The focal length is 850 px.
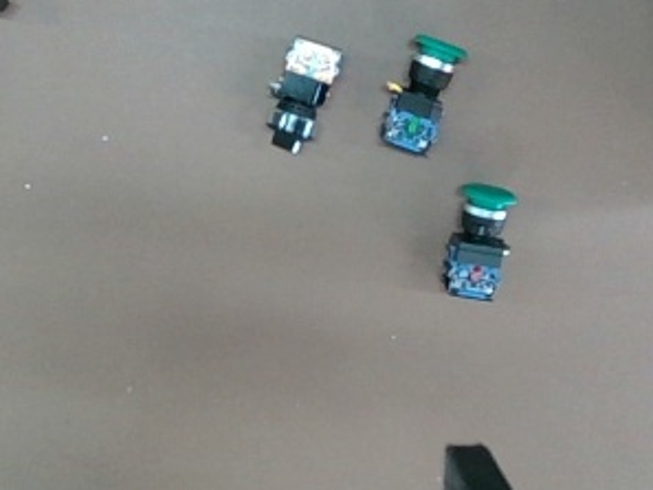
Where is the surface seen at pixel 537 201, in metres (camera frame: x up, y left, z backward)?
(0.033, -0.151, -0.630)

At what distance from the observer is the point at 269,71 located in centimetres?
59.5

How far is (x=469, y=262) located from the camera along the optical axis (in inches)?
24.01

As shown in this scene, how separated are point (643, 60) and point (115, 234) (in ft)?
1.303

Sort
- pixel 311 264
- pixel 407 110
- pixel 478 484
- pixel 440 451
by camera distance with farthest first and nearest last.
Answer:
1. pixel 440 451
2. pixel 311 264
3. pixel 407 110
4. pixel 478 484

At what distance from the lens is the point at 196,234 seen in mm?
620

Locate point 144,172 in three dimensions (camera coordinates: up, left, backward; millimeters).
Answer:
(53, 132, -606)

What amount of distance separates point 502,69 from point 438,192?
0.322 feet

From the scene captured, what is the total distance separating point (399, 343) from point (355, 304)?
45 mm

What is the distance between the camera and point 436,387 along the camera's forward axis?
660 millimetres

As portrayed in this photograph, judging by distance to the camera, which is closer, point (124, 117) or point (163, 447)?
point (124, 117)

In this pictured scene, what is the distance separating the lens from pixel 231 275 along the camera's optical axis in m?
0.629

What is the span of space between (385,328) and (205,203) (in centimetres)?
16.3

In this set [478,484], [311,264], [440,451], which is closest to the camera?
[478,484]

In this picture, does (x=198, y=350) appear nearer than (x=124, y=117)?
No

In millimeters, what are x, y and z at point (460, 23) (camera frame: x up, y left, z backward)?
(156, -94, -595)

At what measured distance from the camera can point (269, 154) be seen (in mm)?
609

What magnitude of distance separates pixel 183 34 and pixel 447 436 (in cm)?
35.9

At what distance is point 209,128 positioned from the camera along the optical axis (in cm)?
60.2

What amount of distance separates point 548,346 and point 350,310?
0.150 meters

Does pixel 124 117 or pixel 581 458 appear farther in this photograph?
pixel 581 458

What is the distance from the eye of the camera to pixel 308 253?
24.76 inches

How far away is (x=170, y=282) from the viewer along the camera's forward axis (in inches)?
24.71
